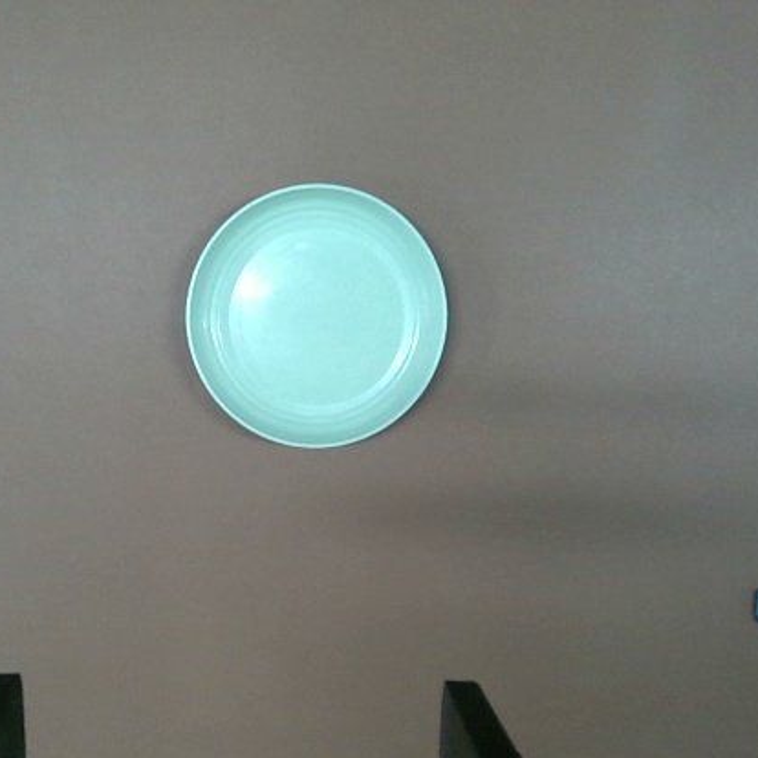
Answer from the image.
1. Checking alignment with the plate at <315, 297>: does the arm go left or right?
Right
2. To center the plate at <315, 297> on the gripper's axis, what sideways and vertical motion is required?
3.9 centimeters to the right, 14.5 centimeters up
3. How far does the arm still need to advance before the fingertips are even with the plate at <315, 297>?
Around 41.1 centimeters
